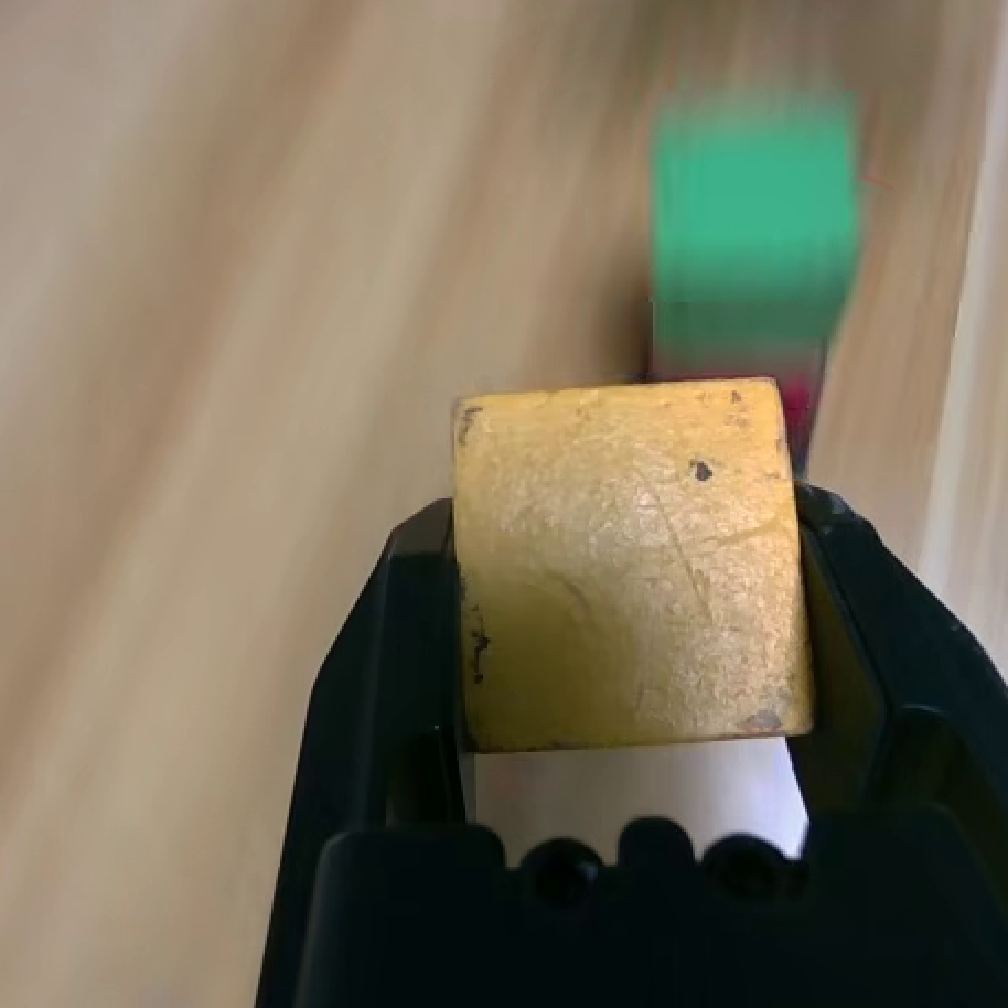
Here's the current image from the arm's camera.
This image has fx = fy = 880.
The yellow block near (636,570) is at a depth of 4.0 in.
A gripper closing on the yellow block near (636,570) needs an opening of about 1.5 in.
